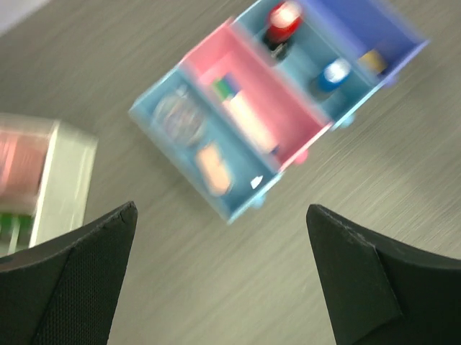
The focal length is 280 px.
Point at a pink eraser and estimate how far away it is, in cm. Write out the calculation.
Pixel: (214, 168)
Edges: (203, 148), (224, 193)
Size in the image = √((224 − 203)² + (193 − 148)²) = 50 px
True size ≈ 6.1 cm
Distance from the camera = focal length × true size / size in the image = 280 × 6.1 / 50 = 34.2 cm
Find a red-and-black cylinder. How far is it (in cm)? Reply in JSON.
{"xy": [281, 21], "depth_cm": 31.1}
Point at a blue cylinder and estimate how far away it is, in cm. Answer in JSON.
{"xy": [335, 73], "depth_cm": 31.7}
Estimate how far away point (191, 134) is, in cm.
32.4
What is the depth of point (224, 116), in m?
0.335
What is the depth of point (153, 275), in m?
0.361
